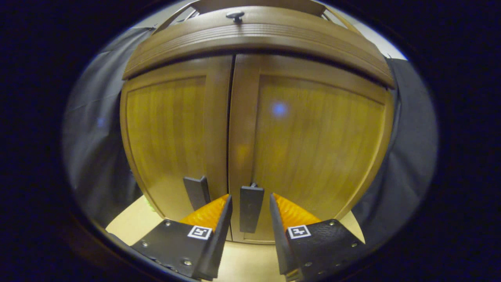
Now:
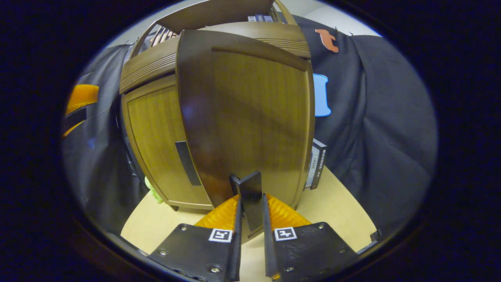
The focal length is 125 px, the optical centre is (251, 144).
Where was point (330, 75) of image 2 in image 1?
hidden
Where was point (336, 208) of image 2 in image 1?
hidden
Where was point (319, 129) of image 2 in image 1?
hidden
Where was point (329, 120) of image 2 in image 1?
hidden
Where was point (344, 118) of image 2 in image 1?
hidden
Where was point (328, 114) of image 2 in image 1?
hidden
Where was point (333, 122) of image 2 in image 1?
hidden
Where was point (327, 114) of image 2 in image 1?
hidden
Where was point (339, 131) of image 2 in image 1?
hidden
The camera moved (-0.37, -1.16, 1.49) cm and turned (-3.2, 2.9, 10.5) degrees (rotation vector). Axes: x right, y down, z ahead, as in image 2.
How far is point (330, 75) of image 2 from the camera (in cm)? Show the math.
In image 1: hidden, so can't triangulate
Depth by eye: about 56.5 cm
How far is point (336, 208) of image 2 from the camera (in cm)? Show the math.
In image 1: hidden, so can't triangulate
Depth by eye: about 36.4 cm
